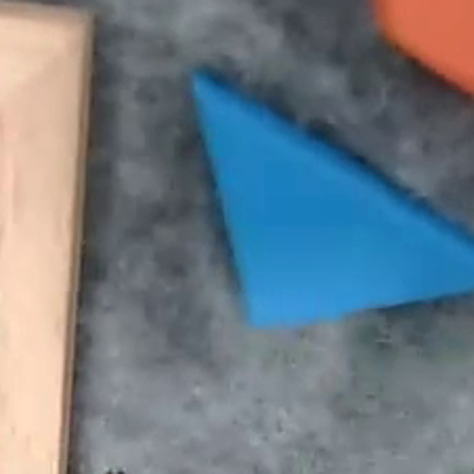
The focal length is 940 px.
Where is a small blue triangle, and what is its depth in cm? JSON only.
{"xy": [332, 244], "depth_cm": 11.8}
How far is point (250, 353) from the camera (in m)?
0.134
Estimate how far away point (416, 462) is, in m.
0.142
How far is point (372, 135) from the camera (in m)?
0.116
